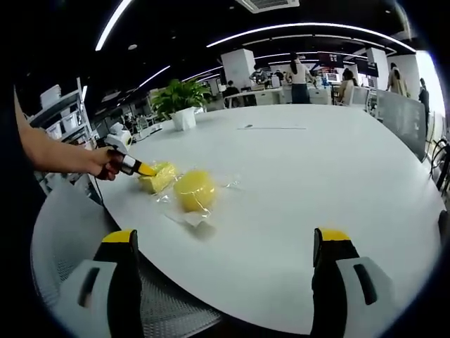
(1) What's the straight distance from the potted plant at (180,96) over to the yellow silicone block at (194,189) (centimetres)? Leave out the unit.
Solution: 73.5
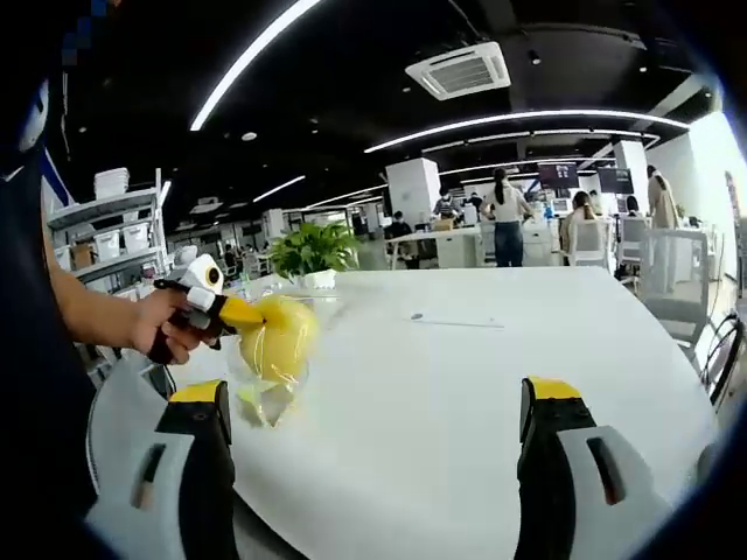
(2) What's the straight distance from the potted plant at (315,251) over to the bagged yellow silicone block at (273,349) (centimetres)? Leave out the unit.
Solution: 73.1
